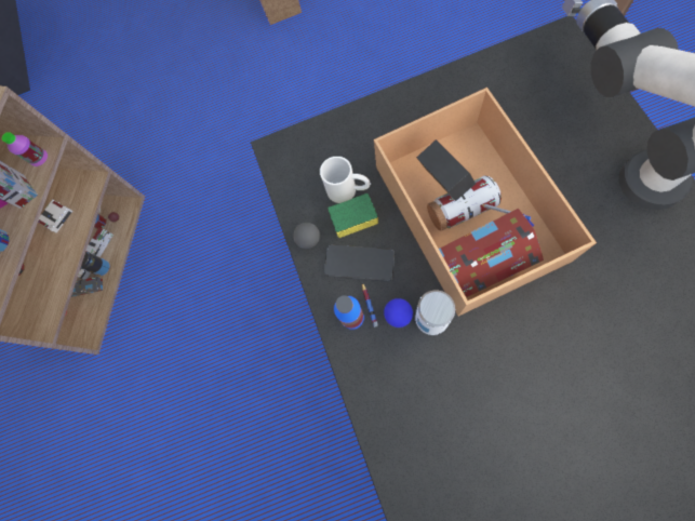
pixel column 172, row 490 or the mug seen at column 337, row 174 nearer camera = mug seen at column 337, row 174
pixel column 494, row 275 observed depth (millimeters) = 872
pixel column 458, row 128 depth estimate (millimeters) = 1034
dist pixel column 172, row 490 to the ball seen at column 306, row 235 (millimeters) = 1055
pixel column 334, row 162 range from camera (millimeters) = 975
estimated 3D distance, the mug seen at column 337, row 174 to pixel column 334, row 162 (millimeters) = 56
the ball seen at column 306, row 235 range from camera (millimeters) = 957
